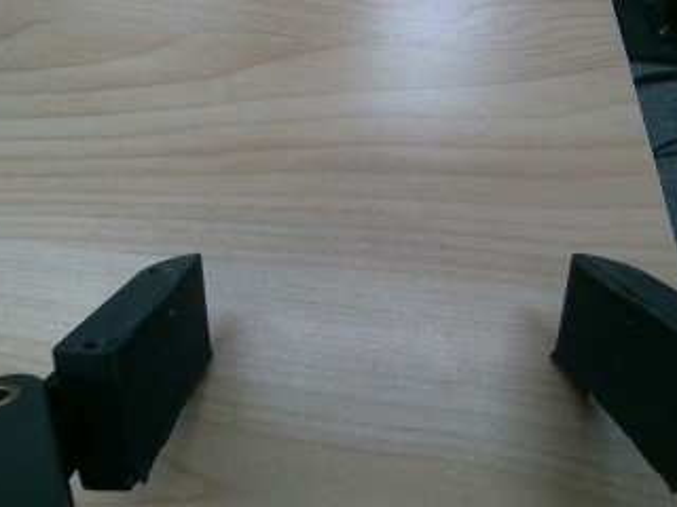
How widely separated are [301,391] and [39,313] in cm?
6.4

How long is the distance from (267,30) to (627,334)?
140 mm

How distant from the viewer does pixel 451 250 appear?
11.3 centimetres

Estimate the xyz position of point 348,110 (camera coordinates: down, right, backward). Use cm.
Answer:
(-4.2, 0.3, -13.7)

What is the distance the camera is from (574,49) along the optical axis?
0.148 meters

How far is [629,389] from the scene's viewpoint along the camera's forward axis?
0.070 meters

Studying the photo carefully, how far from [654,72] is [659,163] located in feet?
1.027

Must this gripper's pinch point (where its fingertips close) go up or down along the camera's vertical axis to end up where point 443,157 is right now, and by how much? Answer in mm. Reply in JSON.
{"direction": "up", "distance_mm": 33}

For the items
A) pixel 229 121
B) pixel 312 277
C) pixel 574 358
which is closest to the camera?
pixel 574 358

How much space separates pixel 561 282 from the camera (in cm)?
10.9

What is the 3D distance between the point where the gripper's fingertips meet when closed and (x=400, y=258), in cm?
0.7

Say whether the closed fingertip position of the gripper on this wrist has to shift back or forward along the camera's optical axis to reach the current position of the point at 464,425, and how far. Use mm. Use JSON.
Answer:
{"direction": "back", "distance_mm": 18}

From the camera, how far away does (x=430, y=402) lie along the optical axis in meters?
0.096

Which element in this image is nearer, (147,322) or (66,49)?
(147,322)

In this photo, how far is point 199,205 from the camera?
12.1 cm

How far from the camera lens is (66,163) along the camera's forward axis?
0.423 ft

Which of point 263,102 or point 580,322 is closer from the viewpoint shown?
point 580,322

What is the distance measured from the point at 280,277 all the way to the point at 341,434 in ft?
0.126

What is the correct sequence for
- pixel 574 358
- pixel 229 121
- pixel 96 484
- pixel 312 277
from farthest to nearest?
pixel 229 121
pixel 312 277
pixel 574 358
pixel 96 484

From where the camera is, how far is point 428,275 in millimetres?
110

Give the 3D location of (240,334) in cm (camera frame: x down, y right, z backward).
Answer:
(1.8, -2.2, -10.4)

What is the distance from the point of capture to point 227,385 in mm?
99

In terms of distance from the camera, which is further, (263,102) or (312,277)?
(263,102)

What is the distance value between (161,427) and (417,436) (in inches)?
1.95

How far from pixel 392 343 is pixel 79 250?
0.264 feet

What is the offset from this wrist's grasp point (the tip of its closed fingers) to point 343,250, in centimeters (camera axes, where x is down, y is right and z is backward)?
(-0.7, -0.9, -0.2)

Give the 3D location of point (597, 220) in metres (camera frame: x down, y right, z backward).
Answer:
(-0.008, 0.067, -0.117)
